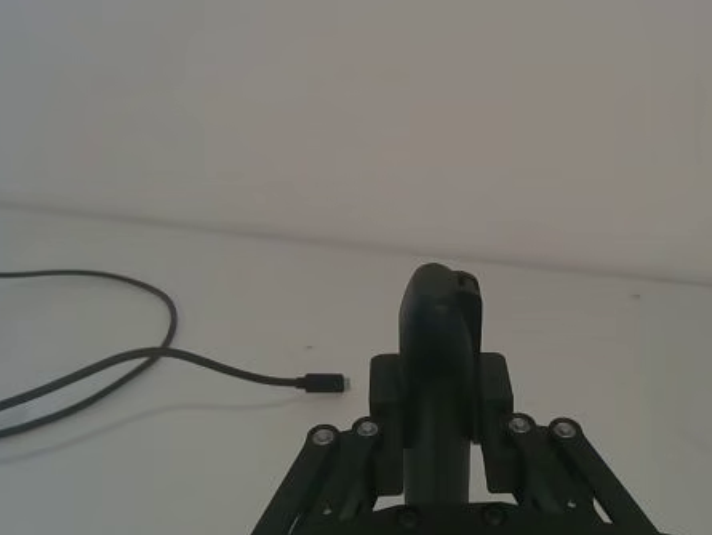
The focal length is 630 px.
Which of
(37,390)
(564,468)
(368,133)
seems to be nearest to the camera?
(564,468)

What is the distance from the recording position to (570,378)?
0.408m

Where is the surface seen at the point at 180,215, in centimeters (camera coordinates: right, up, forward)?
(-18.2, 5.5, 67.0)

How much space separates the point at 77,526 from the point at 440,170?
1.229ft

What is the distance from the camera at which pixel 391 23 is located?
492mm

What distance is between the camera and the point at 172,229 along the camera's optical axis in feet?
2.102

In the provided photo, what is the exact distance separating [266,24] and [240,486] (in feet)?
1.198

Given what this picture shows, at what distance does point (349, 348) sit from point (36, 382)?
0.698ft

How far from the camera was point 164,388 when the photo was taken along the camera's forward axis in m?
0.431

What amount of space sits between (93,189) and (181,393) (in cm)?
34.7

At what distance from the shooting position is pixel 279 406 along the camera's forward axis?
0.410 m

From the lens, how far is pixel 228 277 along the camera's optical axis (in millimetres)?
550

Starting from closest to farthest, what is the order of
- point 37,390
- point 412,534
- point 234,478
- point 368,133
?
point 412,534 < point 234,478 < point 37,390 < point 368,133

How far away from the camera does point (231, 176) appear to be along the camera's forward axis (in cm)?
62.5

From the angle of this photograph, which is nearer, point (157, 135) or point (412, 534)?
point (412, 534)

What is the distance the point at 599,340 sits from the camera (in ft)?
1.446

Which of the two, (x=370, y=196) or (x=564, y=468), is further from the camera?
(x=370, y=196)

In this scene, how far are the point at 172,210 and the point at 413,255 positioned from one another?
26.2 cm

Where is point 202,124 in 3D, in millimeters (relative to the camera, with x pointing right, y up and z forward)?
(-144, 135, 602)

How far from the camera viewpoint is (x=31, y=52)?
0.613 metres

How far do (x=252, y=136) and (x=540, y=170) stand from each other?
0.265 m

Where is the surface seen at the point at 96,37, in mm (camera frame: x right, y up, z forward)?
(-235, 210, 584)

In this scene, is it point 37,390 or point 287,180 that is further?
point 287,180
